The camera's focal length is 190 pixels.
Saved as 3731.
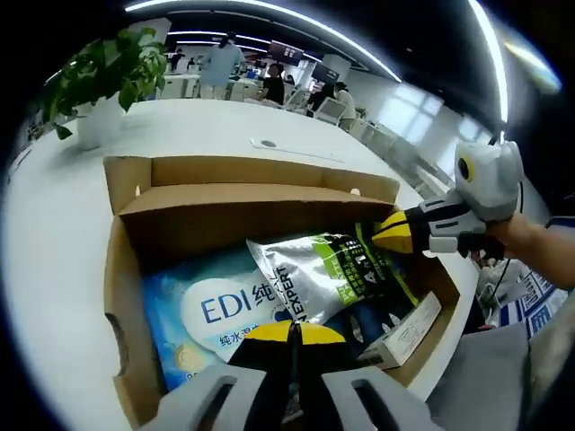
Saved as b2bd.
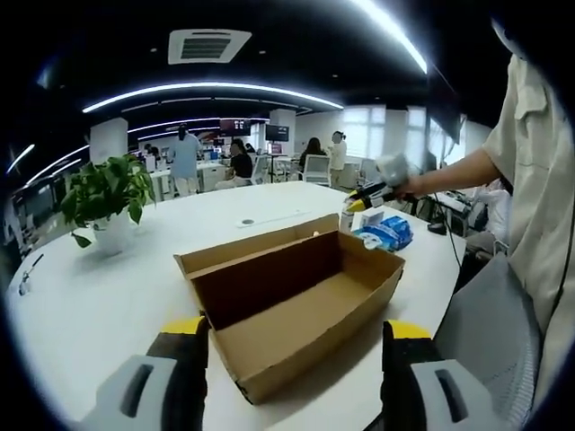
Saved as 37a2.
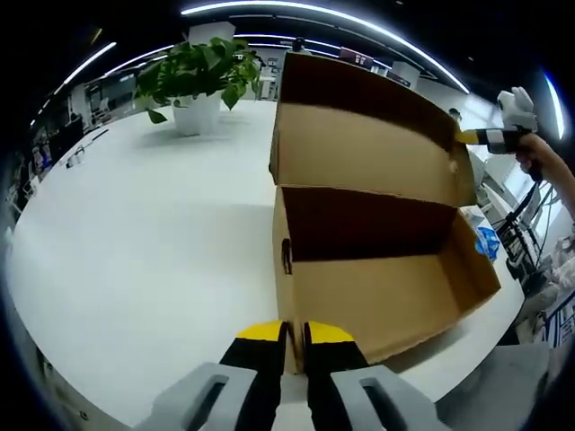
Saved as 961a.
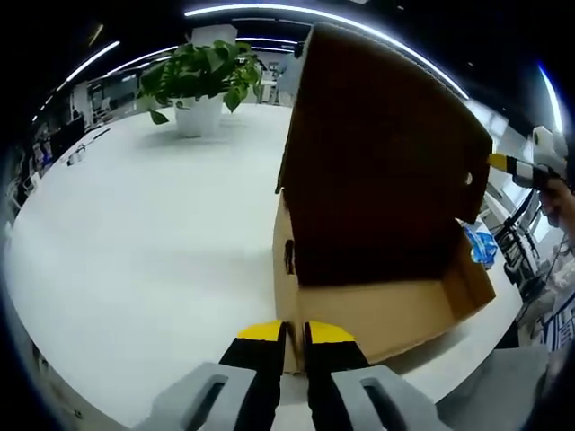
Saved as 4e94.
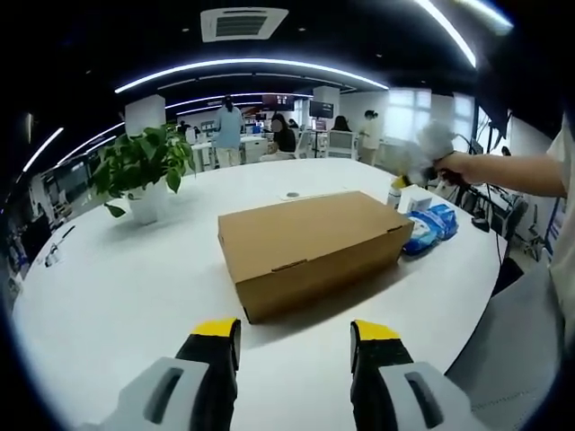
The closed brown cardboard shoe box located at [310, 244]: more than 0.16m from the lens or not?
Yes
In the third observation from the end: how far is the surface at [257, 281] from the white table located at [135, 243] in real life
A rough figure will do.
Looks like 0.19m.
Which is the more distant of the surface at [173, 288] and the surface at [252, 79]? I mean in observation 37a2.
The surface at [252, 79] lies farther out.
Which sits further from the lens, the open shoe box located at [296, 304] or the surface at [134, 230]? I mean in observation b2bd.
The surface at [134, 230].
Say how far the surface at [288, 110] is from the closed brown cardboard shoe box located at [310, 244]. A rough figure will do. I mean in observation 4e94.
It comes to 3.39m.
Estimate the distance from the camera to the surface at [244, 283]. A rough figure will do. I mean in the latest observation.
0.18m or so.
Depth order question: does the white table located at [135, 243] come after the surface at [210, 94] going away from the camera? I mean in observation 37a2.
No
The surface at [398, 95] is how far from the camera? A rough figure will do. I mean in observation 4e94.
3.47m.
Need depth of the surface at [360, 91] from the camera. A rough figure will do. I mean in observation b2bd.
About 3.34m from the camera.
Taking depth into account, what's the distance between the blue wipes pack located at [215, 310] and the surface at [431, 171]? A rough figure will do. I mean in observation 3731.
It comes to 4.62m.
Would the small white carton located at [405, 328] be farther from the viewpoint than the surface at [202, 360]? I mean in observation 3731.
Yes
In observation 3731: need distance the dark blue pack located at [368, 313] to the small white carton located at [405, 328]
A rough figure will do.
Just about 0.04m.
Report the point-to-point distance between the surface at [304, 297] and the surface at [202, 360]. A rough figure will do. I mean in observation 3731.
roughly 0.09m
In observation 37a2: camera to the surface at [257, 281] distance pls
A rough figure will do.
Roughly 0.20m from the viewpoint.
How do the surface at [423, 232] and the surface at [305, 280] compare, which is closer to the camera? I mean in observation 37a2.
The surface at [305, 280].
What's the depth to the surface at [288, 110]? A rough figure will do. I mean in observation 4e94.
Approximately 2.82m.
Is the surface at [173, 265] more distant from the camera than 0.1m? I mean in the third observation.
Yes
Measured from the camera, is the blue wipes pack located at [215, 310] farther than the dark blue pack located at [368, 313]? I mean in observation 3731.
No
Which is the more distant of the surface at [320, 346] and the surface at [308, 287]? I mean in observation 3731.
Probably the surface at [308, 287].
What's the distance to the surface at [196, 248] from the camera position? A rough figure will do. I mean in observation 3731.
0.13m, roughly.
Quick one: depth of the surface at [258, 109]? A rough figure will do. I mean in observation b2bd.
I'd estimate 5.15m.
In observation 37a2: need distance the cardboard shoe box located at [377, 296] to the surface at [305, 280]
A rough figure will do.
My estimate is 0.09m.
